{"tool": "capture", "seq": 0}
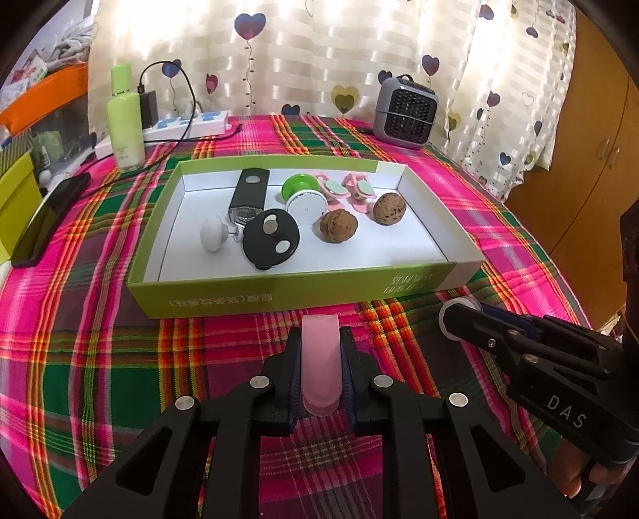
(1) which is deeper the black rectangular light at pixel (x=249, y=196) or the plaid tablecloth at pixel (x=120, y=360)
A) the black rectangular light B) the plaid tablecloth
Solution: A
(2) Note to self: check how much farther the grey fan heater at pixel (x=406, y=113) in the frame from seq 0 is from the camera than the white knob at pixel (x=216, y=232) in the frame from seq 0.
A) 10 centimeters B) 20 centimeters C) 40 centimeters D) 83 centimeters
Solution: B
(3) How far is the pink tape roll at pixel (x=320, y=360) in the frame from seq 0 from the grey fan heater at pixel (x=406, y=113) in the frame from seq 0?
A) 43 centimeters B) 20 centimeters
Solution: A
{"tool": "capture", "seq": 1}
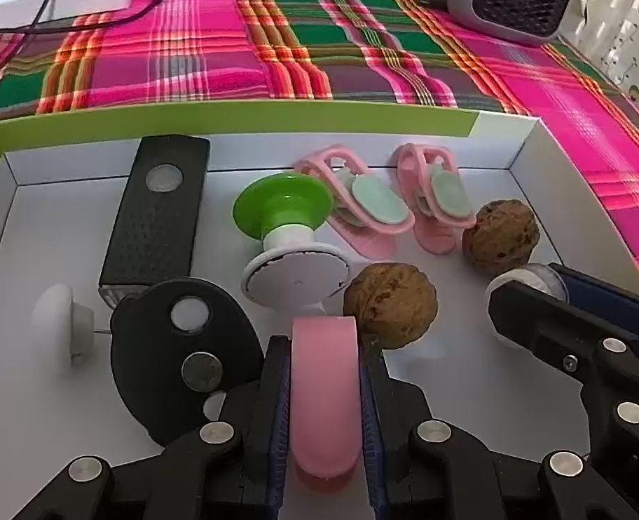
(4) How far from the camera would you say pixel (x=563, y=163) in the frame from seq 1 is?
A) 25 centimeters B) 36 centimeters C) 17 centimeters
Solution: C
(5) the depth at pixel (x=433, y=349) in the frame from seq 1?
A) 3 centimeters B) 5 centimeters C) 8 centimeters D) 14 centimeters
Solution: D
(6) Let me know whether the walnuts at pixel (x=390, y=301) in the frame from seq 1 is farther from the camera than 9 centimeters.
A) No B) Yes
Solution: B
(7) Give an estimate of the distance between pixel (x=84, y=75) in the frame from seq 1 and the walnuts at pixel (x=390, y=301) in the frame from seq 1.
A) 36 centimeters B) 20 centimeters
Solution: B
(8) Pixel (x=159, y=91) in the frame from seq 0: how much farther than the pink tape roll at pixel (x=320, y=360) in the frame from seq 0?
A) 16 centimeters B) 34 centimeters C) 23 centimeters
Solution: C
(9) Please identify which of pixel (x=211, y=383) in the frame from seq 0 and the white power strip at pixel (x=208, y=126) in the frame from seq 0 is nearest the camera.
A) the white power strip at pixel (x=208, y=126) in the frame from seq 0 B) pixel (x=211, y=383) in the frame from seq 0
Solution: B
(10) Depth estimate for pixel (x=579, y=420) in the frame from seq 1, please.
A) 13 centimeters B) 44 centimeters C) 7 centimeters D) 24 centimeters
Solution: A
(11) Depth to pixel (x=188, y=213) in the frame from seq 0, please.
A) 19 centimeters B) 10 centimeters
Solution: A
